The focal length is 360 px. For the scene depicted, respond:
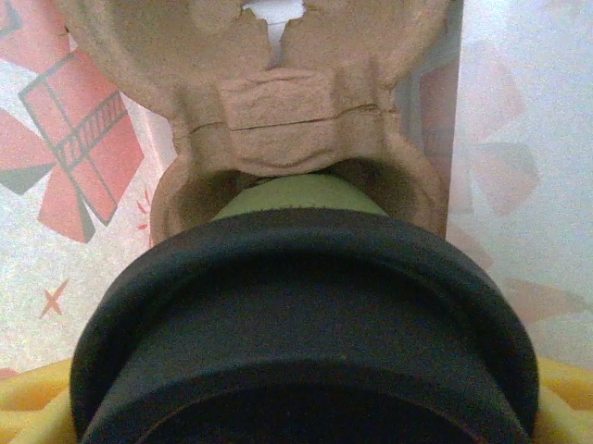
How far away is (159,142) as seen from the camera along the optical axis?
15.5 centimetres

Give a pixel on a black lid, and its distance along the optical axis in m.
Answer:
[306,314], 0.050 m

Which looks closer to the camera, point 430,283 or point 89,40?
point 430,283

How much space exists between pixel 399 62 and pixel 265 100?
0.038 meters

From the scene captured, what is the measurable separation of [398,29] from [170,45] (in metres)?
0.063

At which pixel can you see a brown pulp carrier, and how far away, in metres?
(296,119), 0.100 metres

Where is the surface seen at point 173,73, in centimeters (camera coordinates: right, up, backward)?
(-3.5, 4.3, -10.1)

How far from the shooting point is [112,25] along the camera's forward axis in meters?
0.091

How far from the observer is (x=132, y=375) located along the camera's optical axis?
0.174 feet

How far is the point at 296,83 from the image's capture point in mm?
97

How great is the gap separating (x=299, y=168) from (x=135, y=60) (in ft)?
0.173

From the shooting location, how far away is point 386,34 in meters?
0.098

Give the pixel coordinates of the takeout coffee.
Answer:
(298, 197)

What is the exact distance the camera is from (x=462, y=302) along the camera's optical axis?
61mm

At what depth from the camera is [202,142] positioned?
10.7cm

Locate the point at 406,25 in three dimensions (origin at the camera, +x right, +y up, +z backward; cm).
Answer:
(2.9, 5.4, -9.7)

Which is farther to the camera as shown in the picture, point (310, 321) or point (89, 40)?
point (89, 40)

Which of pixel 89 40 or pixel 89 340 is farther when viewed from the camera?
pixel 89 40

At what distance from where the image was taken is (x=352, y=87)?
0.100 meters
